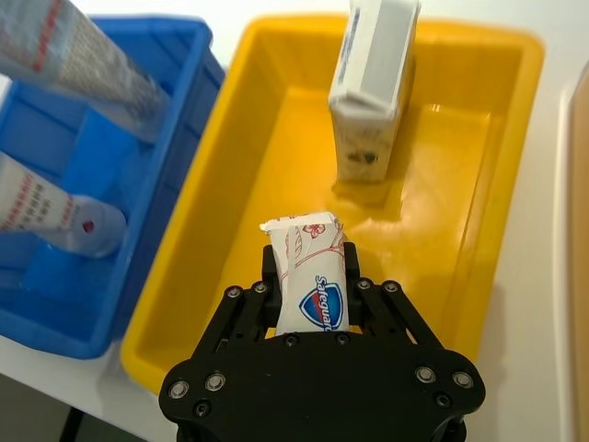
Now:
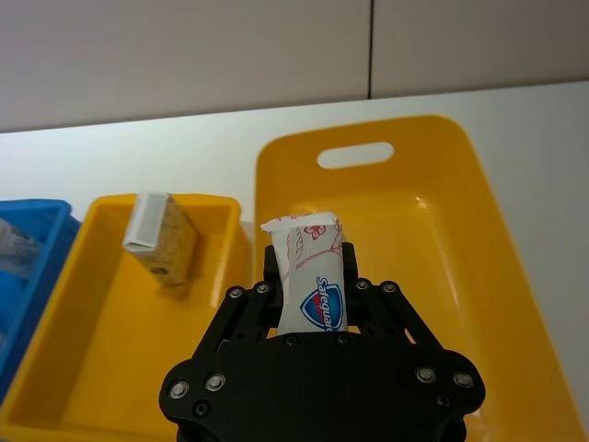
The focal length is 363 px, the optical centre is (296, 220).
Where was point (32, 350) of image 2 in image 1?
[164, 254]
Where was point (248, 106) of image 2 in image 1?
out of view
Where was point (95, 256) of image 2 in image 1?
[246, 118]
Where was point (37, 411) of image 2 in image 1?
[171, 333]
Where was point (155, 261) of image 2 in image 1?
[374, 138]
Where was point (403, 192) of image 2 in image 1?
out of view
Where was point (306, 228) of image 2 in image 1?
moved
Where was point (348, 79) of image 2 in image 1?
out of view
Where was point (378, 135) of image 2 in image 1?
out of view
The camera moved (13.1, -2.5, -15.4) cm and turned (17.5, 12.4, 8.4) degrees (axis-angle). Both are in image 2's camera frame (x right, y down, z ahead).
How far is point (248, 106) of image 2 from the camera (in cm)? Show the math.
Match in image 1: out of view, so can't triangulate
Estimated depth ≈ 55.9 cm
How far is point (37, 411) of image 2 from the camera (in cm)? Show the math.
Match in image 1: (171, 333)
Lens distortion: small
Corrected for the turn = (171, 333) rotated by (-17.5, -12.4, -8.4) degrees = (74, 527)
Disparity in y = 527 − 411 = 116 px
Pixels from centre = 527 − 220 = 307 px
Depth = (focal length × move down − pixels from centre × move ahead) ÷ disparity = (363 × (-2.5) − 307 × (-15.4)) ÷ 116 = (-907.5 − (-4727.8)) ÷ 116 = 3820.3 ÷ 116 = 32.9 cm
